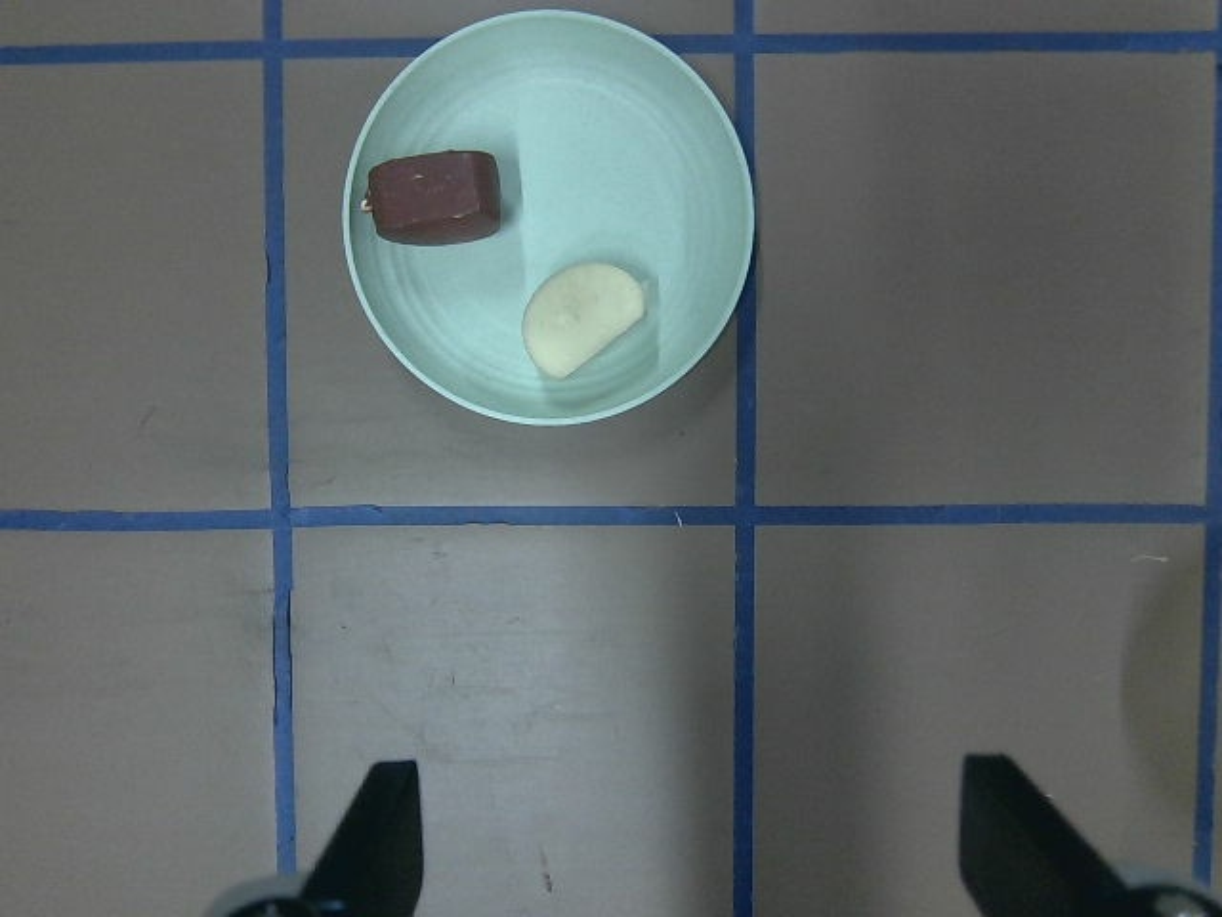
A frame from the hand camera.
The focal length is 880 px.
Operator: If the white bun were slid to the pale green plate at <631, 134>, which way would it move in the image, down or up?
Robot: up
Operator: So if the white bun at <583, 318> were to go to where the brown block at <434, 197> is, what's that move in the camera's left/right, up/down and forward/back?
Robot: 62 mm to the left, 45 mm up, 41 mm back
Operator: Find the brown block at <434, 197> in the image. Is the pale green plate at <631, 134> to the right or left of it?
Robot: right
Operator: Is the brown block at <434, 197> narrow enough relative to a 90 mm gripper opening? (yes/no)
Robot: yes
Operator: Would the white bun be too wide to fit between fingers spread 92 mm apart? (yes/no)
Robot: no
